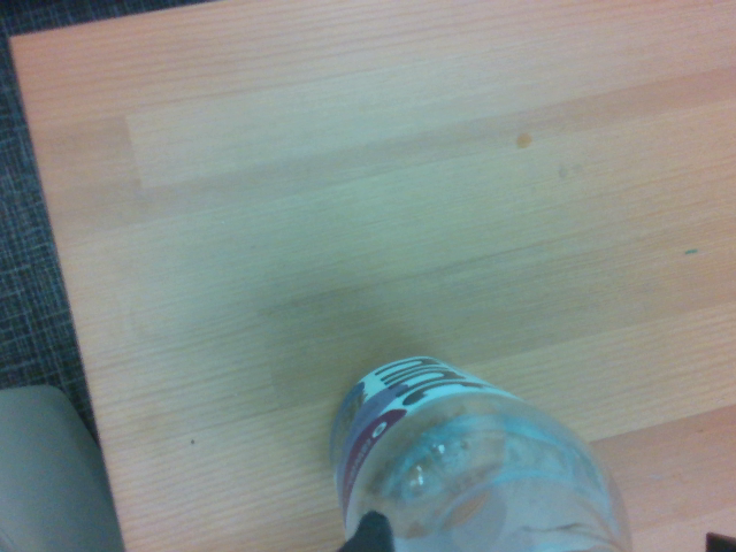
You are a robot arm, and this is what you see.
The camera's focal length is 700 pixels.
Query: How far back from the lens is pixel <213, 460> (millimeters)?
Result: 283
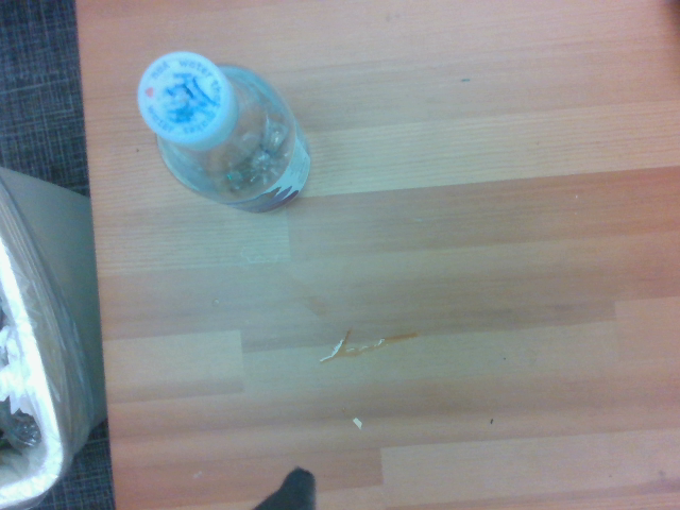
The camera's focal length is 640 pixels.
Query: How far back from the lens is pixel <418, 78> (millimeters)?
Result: 441
